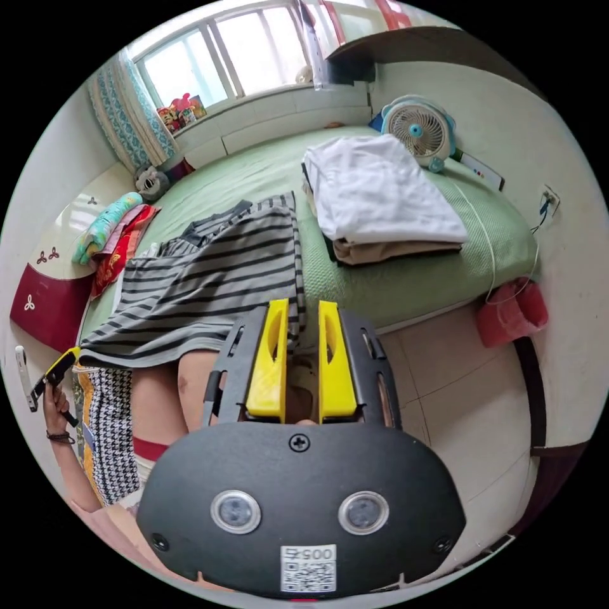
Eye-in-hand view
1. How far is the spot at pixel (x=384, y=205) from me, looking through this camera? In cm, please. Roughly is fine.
28 cm
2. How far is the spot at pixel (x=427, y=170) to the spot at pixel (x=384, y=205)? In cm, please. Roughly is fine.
58 cm
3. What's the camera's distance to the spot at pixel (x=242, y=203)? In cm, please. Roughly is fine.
58 cm
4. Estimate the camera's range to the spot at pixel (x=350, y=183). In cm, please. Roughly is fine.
31 cm
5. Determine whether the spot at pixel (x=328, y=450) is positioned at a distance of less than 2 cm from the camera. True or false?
false
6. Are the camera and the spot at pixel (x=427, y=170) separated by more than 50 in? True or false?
false
